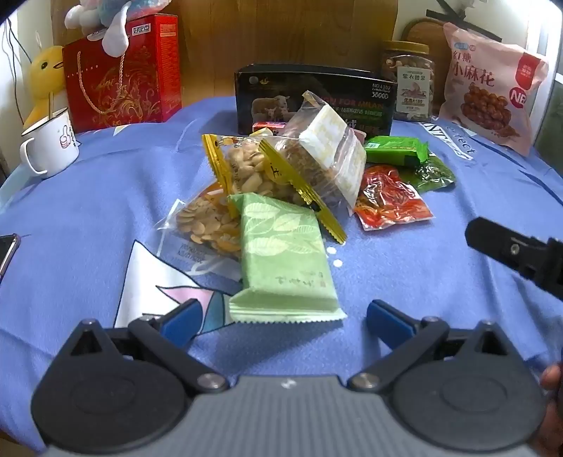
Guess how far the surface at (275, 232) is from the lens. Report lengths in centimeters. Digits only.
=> 14.0
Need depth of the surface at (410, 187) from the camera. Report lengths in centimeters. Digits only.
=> 21.9
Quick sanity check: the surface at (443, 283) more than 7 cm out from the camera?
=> yes
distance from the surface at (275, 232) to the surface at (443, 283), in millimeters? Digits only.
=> 122
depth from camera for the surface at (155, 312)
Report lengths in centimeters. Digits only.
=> 13.7
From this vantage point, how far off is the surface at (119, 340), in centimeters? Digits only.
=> 7.4
